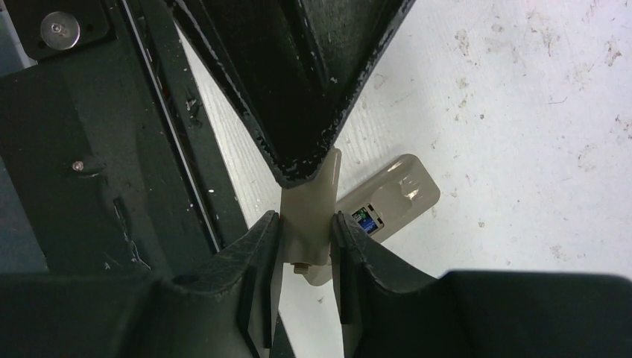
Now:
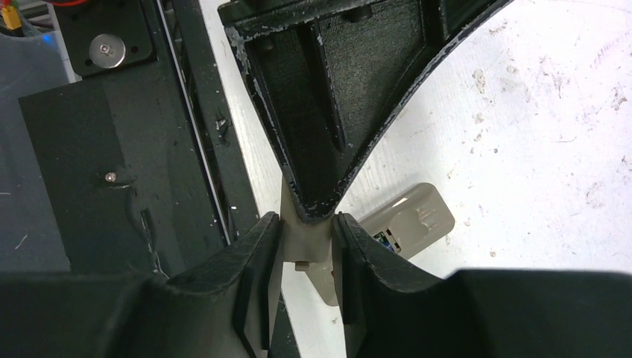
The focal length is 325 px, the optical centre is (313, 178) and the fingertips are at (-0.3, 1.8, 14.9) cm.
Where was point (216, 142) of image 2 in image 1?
[188, 123]
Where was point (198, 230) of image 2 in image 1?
[175, 216]
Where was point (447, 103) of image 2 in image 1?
[429, 68]
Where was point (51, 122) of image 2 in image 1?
[8, 111]
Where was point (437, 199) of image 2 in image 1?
[420, 171]
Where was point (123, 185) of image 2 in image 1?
[92, 174]
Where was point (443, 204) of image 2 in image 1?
[428, 176]
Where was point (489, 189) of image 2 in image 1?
[476, 157]
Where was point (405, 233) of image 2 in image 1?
[387, 208]
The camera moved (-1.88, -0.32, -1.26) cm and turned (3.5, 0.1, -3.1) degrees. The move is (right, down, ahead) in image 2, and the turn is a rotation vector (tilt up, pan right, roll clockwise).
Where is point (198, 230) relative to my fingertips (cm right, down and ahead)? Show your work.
In image 1: (175, 216)
Lens distortion: small
Corrected for the turn = (175, 216) rotated by (-3.5, -0.1, 3.1) degrees = (171, 229)
Disparity in x = 171 - 198 = -27 px
Pixels from centre = 171 - 313 = -142 px
Depth = (focal length · move right - pixels from centre · move ahead) / disparity = (325 · (-1.88) - (-142) · (-1.26)) / (-27) = (-611 - 178.92) / (-27) = -789.92 / (-27) = 29.3 cm
Right of the camera = (x - centre x) · depth / focal length = (198 - 313) · 29.3 / 325 = -10.4 cm
Down from the camera = (y - centre y) · depth / focal length = (230 - 178) · 29.3 / 325 = 4.7 cm
From the fingertips = (right, down, depth) - fingertips = (-10.4, 4.7, 29.3) - (-0.3, 1.8, 14.9) = (-10.1, 2.9, 14.4) cm
Would the fingertips close on that exact spot? no
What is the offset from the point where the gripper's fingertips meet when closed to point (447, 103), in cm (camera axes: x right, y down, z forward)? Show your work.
In image 1: (429, 68)
Lens distortion: small
Corrected for the turn = (429, 68) rotated by (-3.5, -0.1, 3.1) degrees = (431, 96)
Disparity in x = 431 - 447 = -16 px
Pixels from centre = 431 - 313 = 118 px
Depth = (focal length · move right - pixels from centre · move ahead) / disparity = (325 · (-1.88) - 118 · (-1.26)) / (-16) = (-611 - (-148.68)) / (-16) = -462.32 / (-16) = 28.9 cm
Right of the camera = (x - centre x) · depth / focal length = (447 - 313) · 28.9 / 325 = 11.9 cm
Down from the camera = (y - centre y) · depth / focal length = (103 - 178) · 28.9 / 325 = -6.7 cm
From the fingertips = (right, down, depth) - fingertips = (11.9, -6.7, 28.9) - (-0.3, 1.8, 14.9) = (12.2, -8.5, 14.0) cm
Would the fingertips close on that exact spot? no
